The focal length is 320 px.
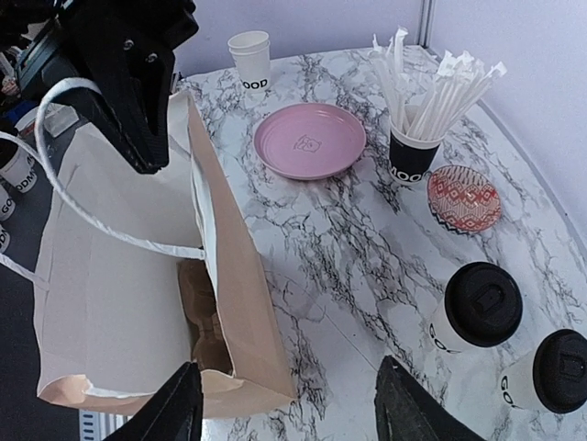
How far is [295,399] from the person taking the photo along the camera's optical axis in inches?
12.95

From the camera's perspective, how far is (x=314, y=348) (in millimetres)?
364

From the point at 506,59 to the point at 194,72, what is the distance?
0.798 meters

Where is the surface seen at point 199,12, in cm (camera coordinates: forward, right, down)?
(67.5, -22.2, -52.8)

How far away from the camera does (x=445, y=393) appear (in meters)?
0.309

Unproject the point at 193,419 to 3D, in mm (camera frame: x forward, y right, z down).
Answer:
(82, -29, 62)

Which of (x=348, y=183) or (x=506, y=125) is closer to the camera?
(x=348, y=183)

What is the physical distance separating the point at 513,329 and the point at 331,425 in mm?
223

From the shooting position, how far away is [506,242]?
0.410 m

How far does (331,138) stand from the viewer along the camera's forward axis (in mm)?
558

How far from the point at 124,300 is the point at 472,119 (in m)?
0.691

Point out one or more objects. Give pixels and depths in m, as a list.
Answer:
- pink plate (309, 139): 0.564 m
- patterned coaster (463, 197): 0.446 m

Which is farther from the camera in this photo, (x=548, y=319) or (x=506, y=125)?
(x=506, y=125)

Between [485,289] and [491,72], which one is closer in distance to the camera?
[485,289]

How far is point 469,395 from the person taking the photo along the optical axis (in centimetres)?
30.1

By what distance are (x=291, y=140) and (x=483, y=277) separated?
40.8 centimetres

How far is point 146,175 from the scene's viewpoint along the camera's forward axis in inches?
10.42

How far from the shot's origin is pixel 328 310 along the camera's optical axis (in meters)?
0.390
